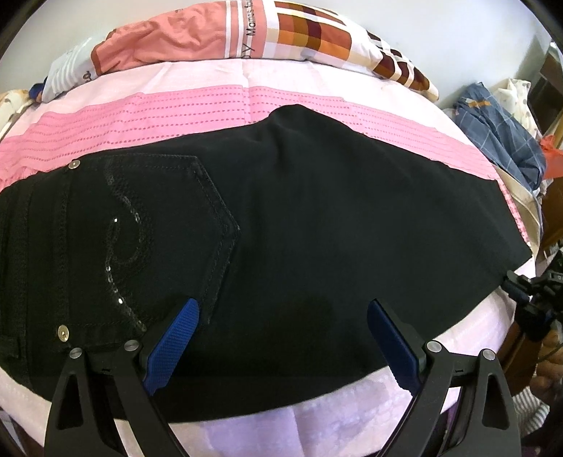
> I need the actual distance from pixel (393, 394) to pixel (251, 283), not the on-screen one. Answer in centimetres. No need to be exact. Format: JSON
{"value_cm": 13}
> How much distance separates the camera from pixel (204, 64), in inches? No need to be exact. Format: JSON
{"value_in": 12}
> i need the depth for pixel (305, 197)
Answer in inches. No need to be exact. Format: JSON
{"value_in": 6}
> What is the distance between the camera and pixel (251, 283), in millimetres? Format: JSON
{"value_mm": 127}
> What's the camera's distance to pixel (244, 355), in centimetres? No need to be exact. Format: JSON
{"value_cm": 11}
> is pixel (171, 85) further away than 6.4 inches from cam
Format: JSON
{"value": true}
